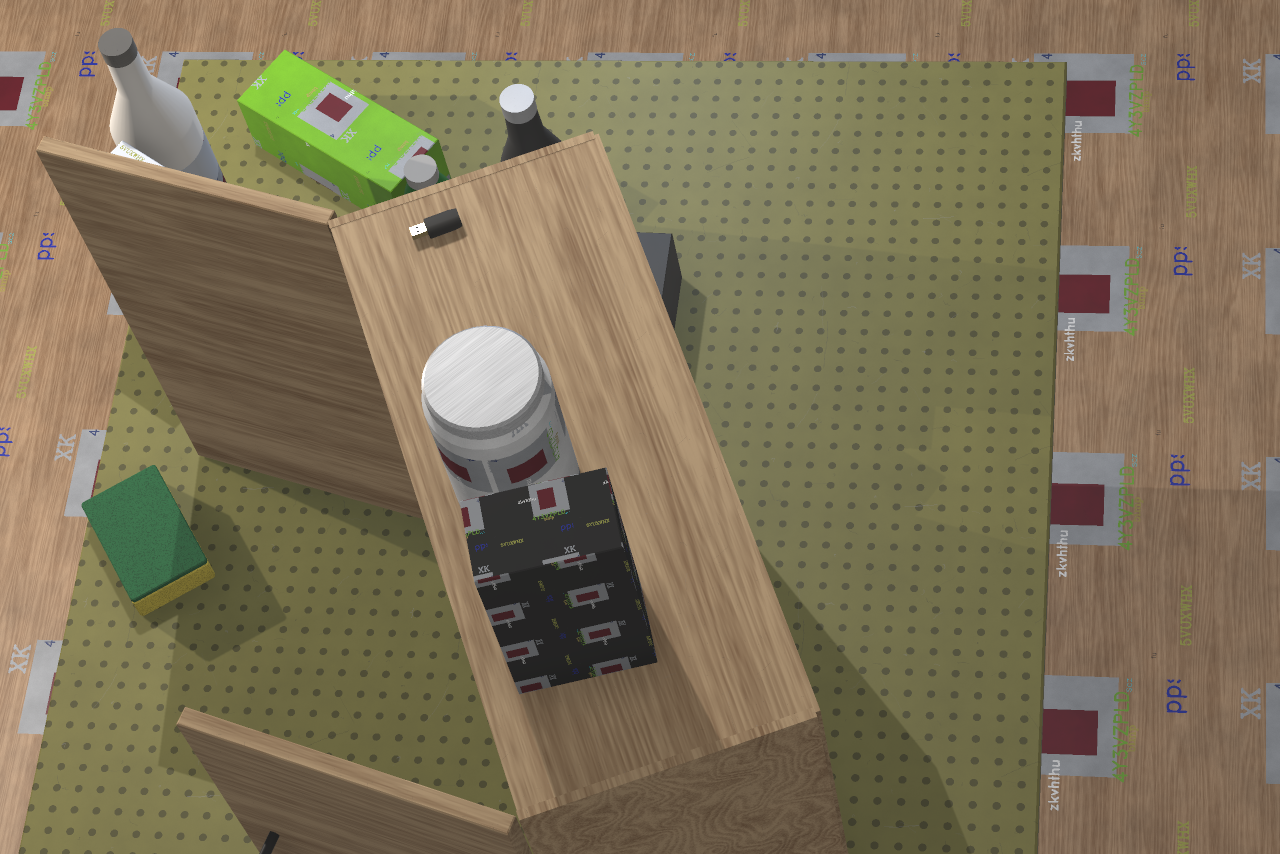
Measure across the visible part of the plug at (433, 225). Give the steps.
Actual size ≈ 3.7 cm
Edges: (411, 234), (459, 217)
Apparent size = sqrt((459 - 411)^2 + (234 - 217)^2) = 51 px
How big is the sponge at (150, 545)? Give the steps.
Actual size ≈ 11.9 cm
Edges: (117, 484), (178, 596)
Apparent size = sqrt((178 - 117)^2 + (596 - 484)^2) = 128 px
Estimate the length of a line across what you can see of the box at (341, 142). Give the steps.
Actual size ≈ 9.4 cm
Edges: (318, 182), (367, 98)
Apparent size = sqrt((367 - 318)^2 + (182 - 98)^2) = 97 px
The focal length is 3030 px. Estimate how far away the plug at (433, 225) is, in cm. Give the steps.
Distance from the camera = focal length * actual size / apparent size = 3030 * 3.7 / 51 = 219.8 cm
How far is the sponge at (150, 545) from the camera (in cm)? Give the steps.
Distance from the camera = focal length * actual size / apparent size = 3030 * 11.9 / 128 = 281.7 cm
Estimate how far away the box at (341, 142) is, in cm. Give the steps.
Distance from the camera = focal length * actual size / apparent size = 3030 * 9.4 / 97 = 293.6 cm
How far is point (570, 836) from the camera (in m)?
2.04
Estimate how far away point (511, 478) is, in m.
2.01
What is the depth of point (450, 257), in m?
2.21
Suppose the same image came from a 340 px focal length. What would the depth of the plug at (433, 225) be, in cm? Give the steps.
Distance from the camera = focal length * actual size / apparent size = 340 * 3.7 / 51 = 24.7 cm
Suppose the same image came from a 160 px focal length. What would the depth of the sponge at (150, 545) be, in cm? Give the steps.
Distance from the camera = focal length * actual size / apparent size = 160 * 11.9 / 128 = 14.9 cm
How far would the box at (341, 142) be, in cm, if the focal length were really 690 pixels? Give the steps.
Distance from the camera = focal length * actual size / apparent size = 690 * 9.4 / 97 = 66.9 cm
